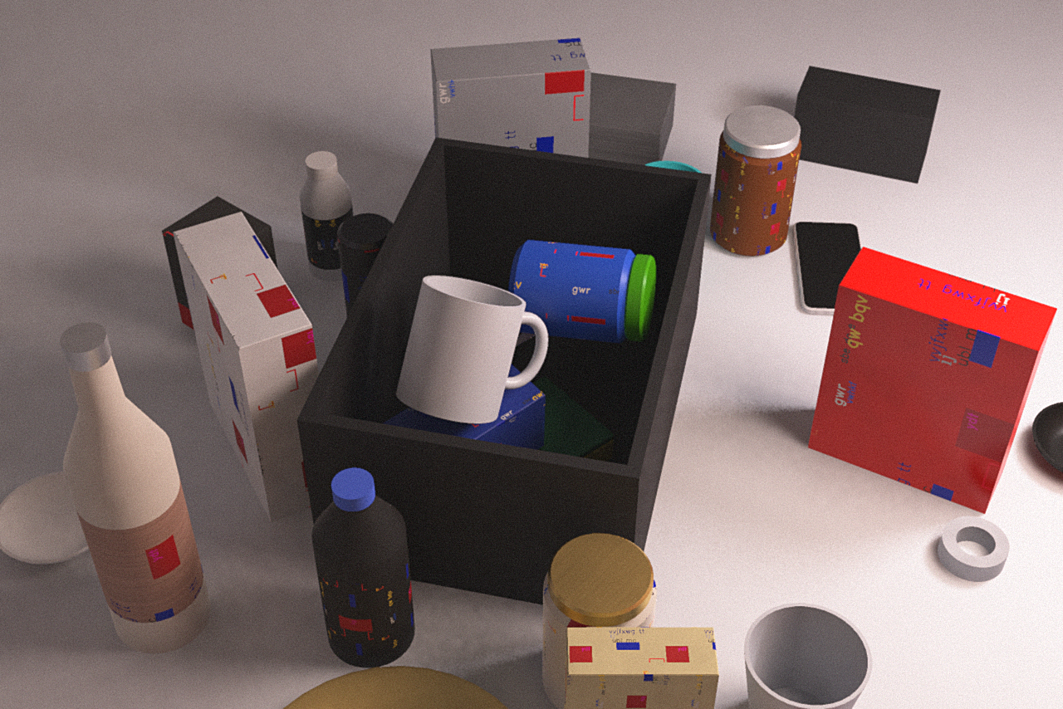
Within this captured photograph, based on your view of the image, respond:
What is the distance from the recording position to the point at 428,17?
1835mm

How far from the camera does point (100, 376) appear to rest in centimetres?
95.3

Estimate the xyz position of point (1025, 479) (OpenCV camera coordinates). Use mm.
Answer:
(433, 110, 1256)

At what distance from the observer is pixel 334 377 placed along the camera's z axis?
1.11 m

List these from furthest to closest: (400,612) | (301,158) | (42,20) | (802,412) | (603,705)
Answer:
(42,20) → (301,158) → (802,412) → (400,612) → (603,705)

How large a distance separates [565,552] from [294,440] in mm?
272

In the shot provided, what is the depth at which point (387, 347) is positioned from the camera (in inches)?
49.22

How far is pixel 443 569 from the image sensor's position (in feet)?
3.79

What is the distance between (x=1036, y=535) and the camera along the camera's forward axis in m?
1.21

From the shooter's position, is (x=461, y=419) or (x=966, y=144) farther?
(x=966, y=144)

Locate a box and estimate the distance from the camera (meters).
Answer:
[864, 123], 1.547 meters

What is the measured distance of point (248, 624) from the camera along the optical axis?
1.14m

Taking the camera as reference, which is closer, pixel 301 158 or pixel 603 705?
pixel 603 705

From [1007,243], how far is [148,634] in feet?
3.10

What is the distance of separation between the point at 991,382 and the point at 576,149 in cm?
48.6

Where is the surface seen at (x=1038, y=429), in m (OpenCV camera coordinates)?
(0.452, 0.067, 1.278)

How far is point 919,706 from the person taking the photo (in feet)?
3.57

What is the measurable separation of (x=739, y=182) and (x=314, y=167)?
0.42 metres
